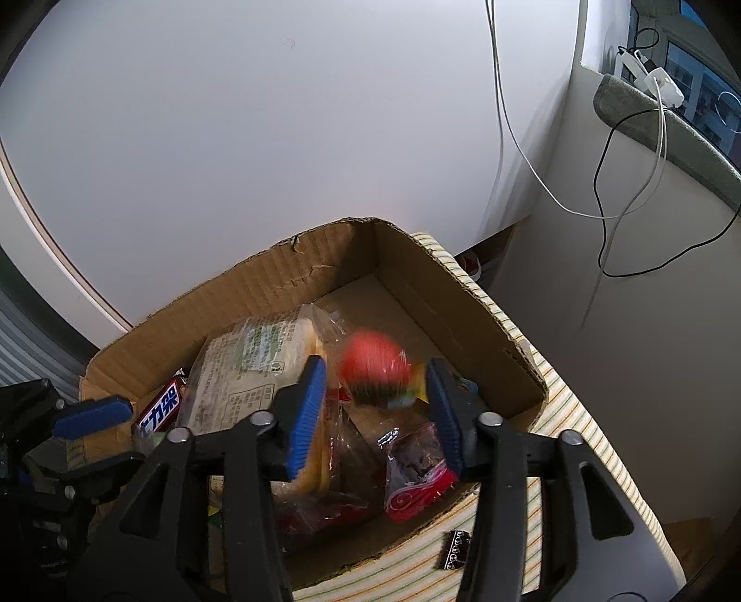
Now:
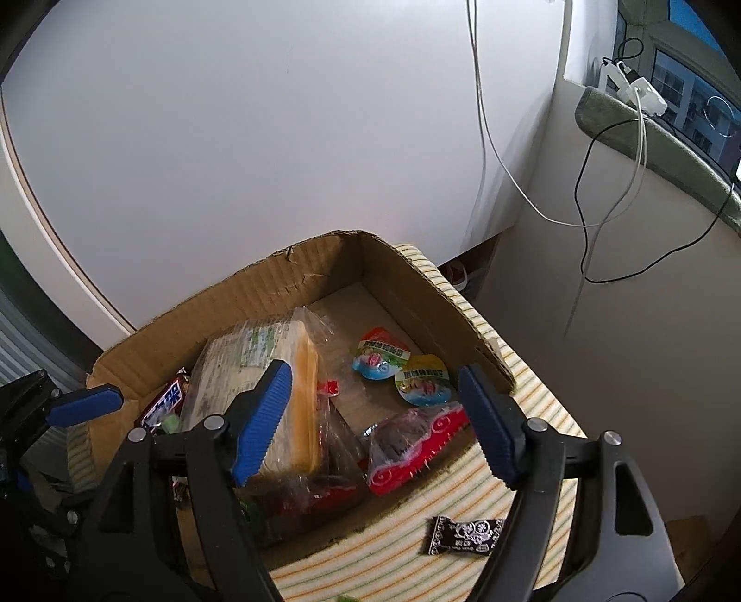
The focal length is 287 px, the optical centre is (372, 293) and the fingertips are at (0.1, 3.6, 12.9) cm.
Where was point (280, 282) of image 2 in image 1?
[286, 274]
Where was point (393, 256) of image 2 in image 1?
[411, 246]
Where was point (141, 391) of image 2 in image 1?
[137, 392]
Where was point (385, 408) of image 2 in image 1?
[403, 416]
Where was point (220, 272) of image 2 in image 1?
[222, 264]
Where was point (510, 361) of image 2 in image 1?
[536, 363]
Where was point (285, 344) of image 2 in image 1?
[290, 347]
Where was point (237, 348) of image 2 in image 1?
[237, 349]
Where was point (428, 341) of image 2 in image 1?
[448, 341]
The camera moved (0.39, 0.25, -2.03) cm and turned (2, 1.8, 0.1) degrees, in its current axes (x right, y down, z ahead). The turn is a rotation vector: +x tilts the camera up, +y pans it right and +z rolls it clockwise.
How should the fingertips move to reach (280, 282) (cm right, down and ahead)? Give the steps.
Same point in image 1: (286, 274)
Lens distortion: small
Corrected for the turn = (286, 274) rotated by (-2, -1.8, -0.1) degrees = (276, 284)
Shift in x = 276 - 280 = -4 px, too small to triangulate
Estimated depth ~ 21.0 cm
Right of the camera ~ -7.0 cm
Down from the camera ~ -0.8 cm
Offset = (right, down, depth) - fingertips = (-7.0, -0.8, 21.0) - (0.1, 3.6, 12.9) = (-7.1, -4.4, 8.1) cm
Between the fingers? no
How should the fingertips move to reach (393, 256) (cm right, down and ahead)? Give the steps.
Same point in image 1: (411, 246)
Lens distortion: small
Corrected for the turn = (411, 246) rotated by (-2, -1.8, -0.1) degrees = (402, 256)
Shift in x = 402 - 393 = 9 px, too small to triangulate
Estimated depth ~ 19.6 cm
Right of the camera = (x - centre x) * depth / focal length = (393 - 372) * 19.6 / 287 = 1.4 cm
Down from the camera = (y - centre y) * depth / focal length = (256 - 293) * 19.6 / 287 = -2.5 cm
Offset = (right, down, depth) - fingertips = (1.4, -2.5, 19.6) - (0.1, 3.6, 12.9) = (1.3, -6.1, 6.7) cm
Between the fingers? no
